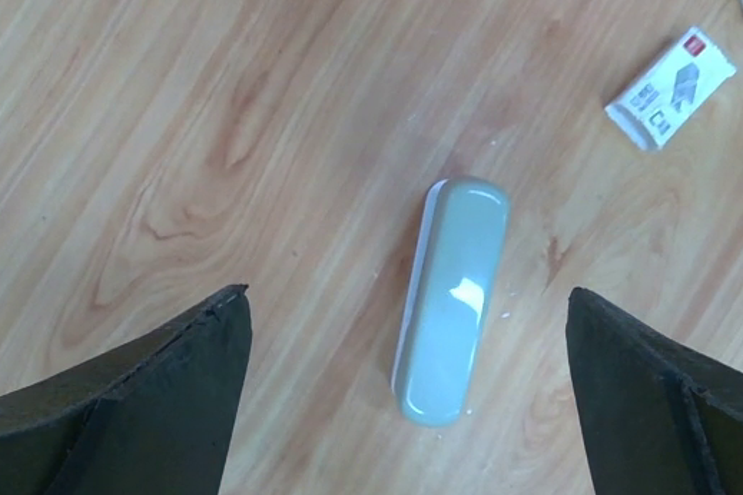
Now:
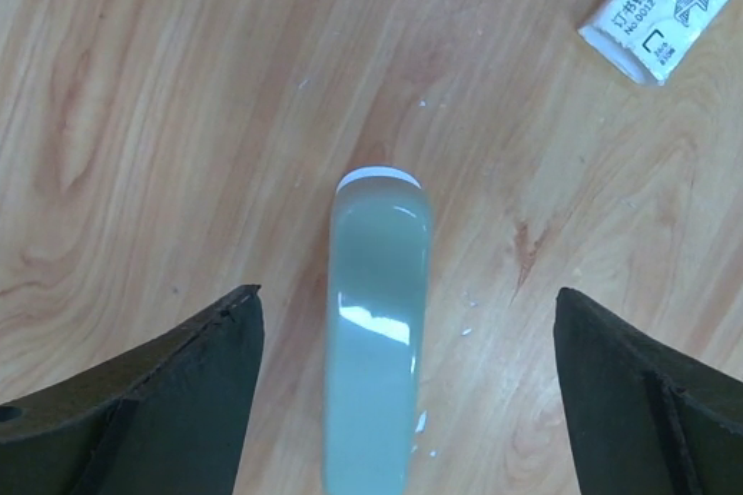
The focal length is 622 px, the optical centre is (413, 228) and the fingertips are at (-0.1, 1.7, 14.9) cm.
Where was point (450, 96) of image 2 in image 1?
[513, 140]
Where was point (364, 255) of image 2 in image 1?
[457, 232]
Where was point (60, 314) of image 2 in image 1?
[204, 260]
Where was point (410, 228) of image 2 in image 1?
[495, 212]
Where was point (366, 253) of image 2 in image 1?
[459, 230]
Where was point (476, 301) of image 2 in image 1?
[515, 292]
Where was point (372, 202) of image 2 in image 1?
[470, 189]
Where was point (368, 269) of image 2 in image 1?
[458, 244]
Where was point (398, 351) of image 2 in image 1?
[470, 314]
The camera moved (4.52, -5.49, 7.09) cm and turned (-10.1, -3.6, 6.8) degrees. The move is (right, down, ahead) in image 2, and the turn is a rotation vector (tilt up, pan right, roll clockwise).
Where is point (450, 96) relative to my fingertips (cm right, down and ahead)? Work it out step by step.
Match in image 1: (513, 140)
Lens distortion: small
With the camera's turn undone = (513, 140) rotated by (10.1, 3.6, -6.8) degrees = (540, 8)
Disparity in x = 540 - 450 = 90 px
Pixels from centre = 540 - 413 = 127 px
Depth = (focal length * move right - pixels from centre * move ahead) / disparity = (622 * 4.52 - 127 * 7.09) / 90 = (2811.44 - 900.43) / 90 = 1911.01 / 90 = 21.2 cm
Right of the camera = (x - centre x) * depth / focal length = (450 - 413) * 21.2 / 622 = 1.3 cm
Down from the camera = (y - centre y) * depth / focal length = (96 - 228) * 21.2 / 622 = -4.5 cm
Offset = (right, down, depth) - fingertips = (1.3, -4.5, 21.2) - (-0.1, 1.7, 14.9) = (1.4, -6.2, 6.3) cm
Would closing now pinch that exact spot? no
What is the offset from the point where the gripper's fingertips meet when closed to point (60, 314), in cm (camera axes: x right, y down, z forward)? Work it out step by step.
Match in image 1: (204, 260)
Lens distortion: small
With the camera's turn undone = (204, 260) rotated by (10.1, 3.6, -6.8) degrees = (245, 173)
Disparity in x = 245 - 60 = 185 px
Pixels from centre = 245 - 413 = -168 px
Depth = (focal length * move right - pixels from centre * move ahead) / disparity = (622 * 4.52 - (-168) * 7.09) / 185 = (2811.44 - (-1191.12)) / 185 = 4002.56 / 185 = 21.6 cm
Right of the camera = (x - centre x) * depth / focal length = (60 - 413) * 21.6 / 622 = -12.3 cm
Down from the camera = (y - centre y) * depth / focal length = (314 - 228) * 21.6 / 622 = 3.0 cm
Offset = (right, down, depth) - fingertips = (-12.3, 3.0, 21.6) - (-0.1, 1.7, 14.9) = (-12.2, 1.3, 6.7) cm
Would closing now pinch that exact spot? no
